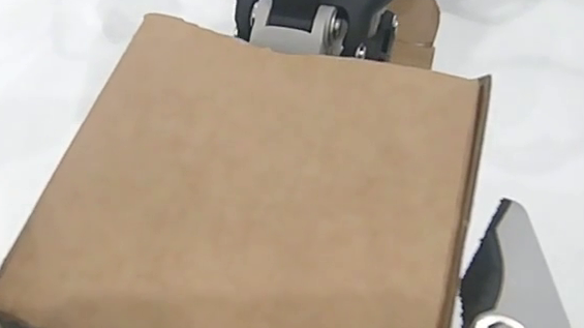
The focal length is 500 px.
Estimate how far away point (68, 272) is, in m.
0.091
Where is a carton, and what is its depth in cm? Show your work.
Pixel: (250, 235)
Endpoints: (43, 192), (456, 275)
Size in pixels = sqrt((456 - 43)**2 + (275 - 192)**2) = 421 px
Actual size ~ 8.1 cm
Depth = focal length * actual size / size in pixels = 500 * 8.1 / 421 = 9.6 cm
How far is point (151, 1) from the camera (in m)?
0.242
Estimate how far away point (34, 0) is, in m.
0.252
